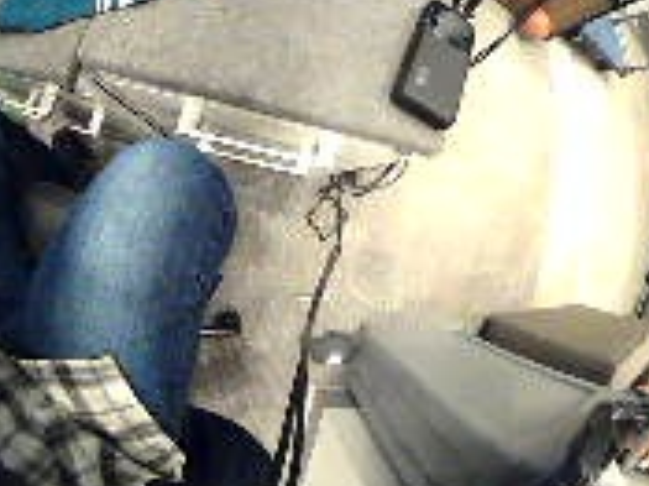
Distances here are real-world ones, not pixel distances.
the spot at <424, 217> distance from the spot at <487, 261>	0.363 metres
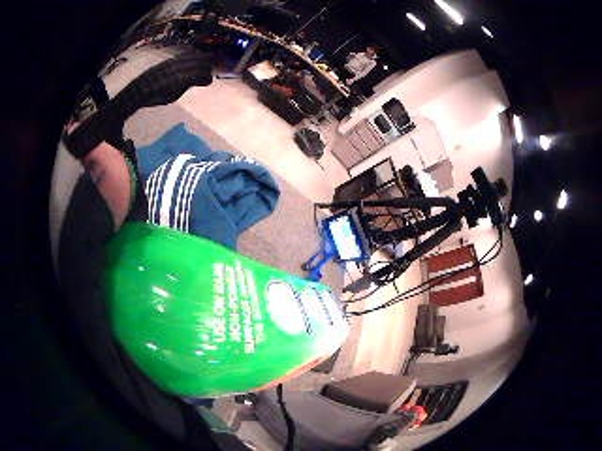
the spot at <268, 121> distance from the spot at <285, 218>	1.435 metres
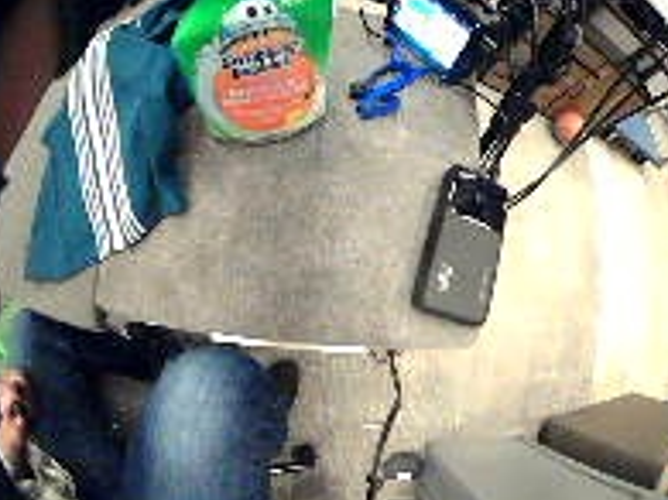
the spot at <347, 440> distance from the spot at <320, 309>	0.712 metres
